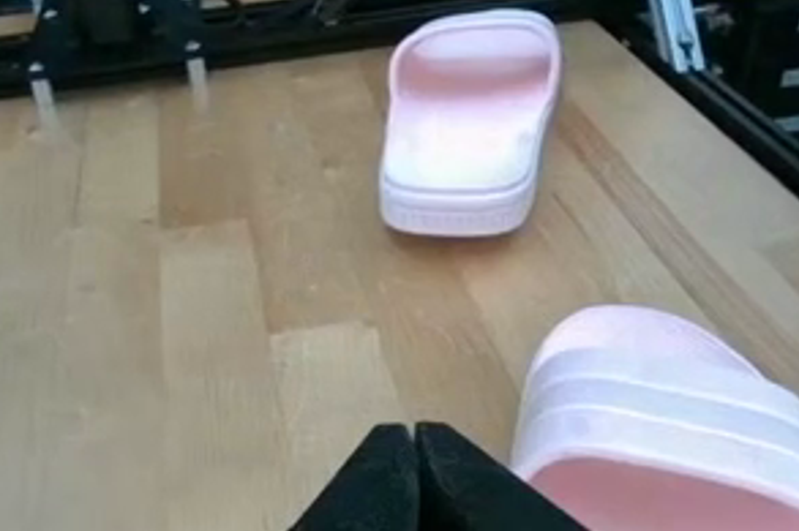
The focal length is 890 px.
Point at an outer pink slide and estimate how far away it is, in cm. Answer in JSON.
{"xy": [478, 61], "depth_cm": 51.5}
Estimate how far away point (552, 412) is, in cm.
26.9
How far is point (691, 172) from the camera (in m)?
0.48
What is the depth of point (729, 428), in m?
0.26
